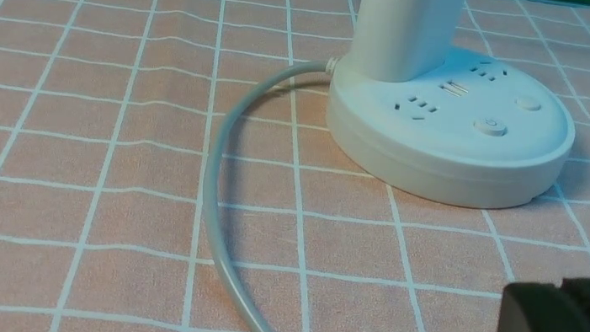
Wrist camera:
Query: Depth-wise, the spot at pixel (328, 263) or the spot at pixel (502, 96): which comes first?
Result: spot at pixel (328, 263)
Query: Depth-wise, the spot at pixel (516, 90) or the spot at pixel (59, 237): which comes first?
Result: spot at pixel (59, 237)
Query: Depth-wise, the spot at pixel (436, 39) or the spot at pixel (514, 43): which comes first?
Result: spot at pixel (436, 39)
